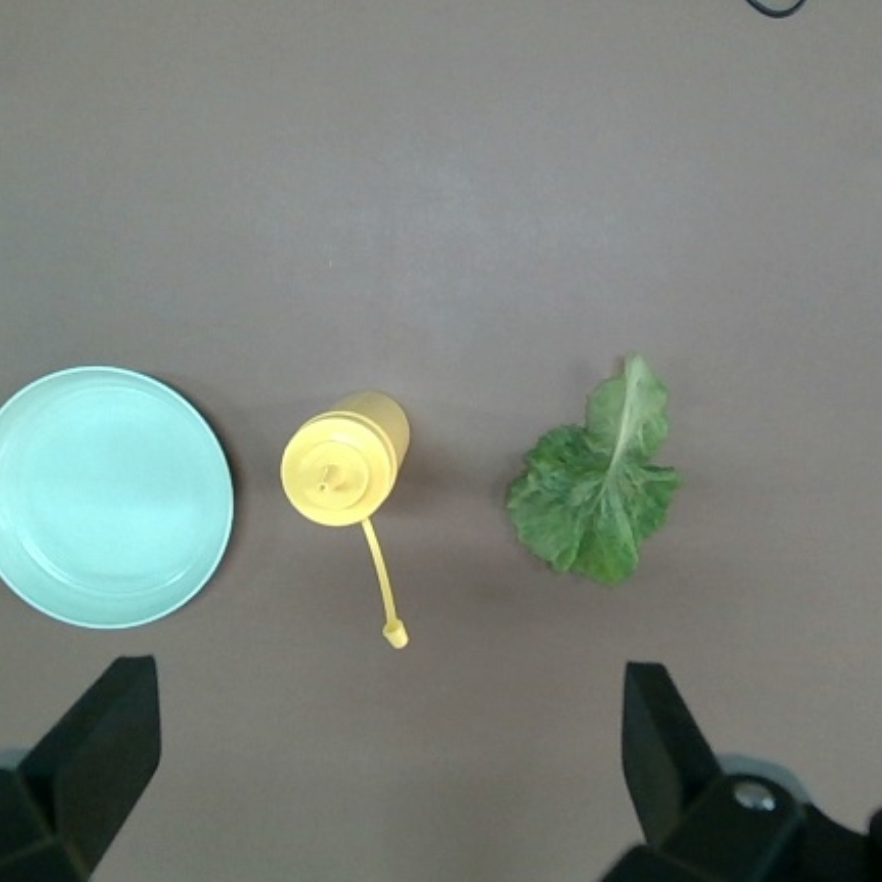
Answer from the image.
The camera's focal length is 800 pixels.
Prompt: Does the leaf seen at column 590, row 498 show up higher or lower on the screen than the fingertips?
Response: higher

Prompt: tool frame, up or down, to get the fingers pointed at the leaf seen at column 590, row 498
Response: down

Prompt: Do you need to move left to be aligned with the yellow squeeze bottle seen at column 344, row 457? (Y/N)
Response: Y

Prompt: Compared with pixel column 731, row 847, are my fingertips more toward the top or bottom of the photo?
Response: top

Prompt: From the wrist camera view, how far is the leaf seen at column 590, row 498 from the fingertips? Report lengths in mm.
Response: 435 millimetres

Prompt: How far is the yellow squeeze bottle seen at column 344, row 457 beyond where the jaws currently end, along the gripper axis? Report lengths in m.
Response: 0.267 metres

